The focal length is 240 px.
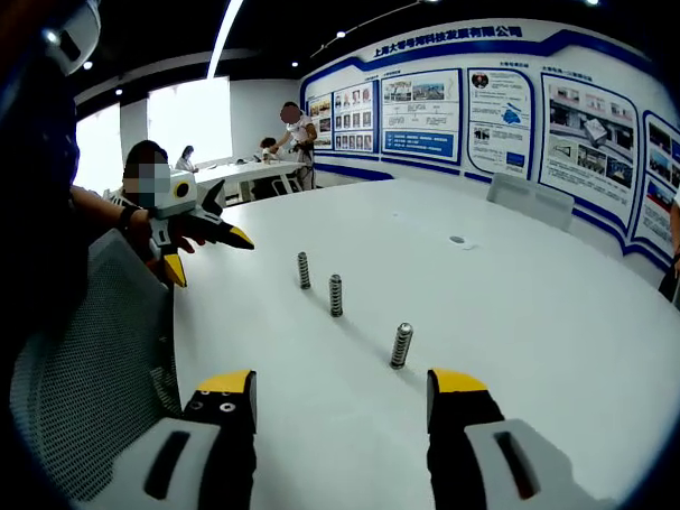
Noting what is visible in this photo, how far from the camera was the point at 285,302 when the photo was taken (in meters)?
0.33

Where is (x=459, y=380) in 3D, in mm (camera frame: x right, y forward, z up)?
(54, 86, -57)

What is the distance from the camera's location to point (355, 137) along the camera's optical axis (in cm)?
321.2

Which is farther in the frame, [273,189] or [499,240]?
[273,189]

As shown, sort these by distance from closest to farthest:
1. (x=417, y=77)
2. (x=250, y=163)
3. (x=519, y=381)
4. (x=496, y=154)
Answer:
1. (x=519, y=381)
2. (x=496, y=154)
3. (x=417, y=77)
4. (x=250, y=163)

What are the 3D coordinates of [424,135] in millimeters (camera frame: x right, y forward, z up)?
(914, 2242, 1321)

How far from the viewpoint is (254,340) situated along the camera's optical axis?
263mm

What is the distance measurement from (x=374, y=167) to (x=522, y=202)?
2517mm

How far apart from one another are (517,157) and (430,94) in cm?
112.5

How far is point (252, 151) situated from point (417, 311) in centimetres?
475.9

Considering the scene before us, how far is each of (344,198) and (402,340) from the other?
70.6cm

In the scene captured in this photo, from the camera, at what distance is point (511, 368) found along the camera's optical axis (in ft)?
0.66

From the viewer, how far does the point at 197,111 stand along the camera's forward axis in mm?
3189

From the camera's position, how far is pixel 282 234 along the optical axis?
0.56 meters

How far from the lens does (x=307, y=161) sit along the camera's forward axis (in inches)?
99.70

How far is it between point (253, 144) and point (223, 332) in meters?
4.73

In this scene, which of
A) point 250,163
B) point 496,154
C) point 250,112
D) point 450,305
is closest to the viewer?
point 450,305

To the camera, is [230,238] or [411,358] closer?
[411,358]

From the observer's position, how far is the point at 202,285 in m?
0.37

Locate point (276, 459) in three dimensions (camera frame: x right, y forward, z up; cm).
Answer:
(-5.4, 13.7, -16.9)

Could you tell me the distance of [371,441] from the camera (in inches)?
6.08

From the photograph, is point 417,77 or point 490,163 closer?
point 490,163

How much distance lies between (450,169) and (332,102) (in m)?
2.47
